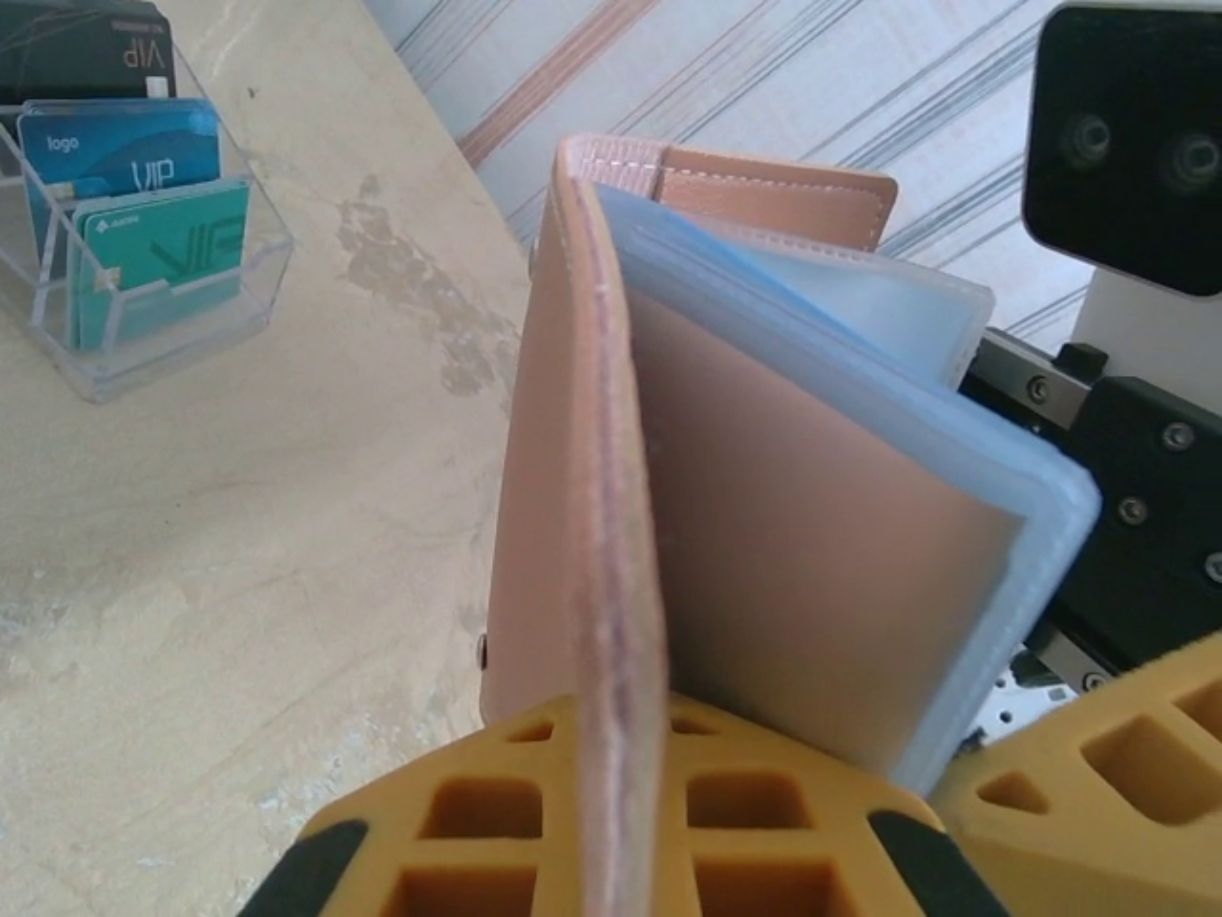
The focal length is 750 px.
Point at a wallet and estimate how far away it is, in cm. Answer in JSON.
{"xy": [766, 520], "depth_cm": 7.5}
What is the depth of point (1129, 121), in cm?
11.5
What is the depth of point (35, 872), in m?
0.20
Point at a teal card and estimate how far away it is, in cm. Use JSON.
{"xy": [159, 243], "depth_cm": 29.0}
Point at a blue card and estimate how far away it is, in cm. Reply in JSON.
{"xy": [128, 144], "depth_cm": 28.2}
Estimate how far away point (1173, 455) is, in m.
0.13
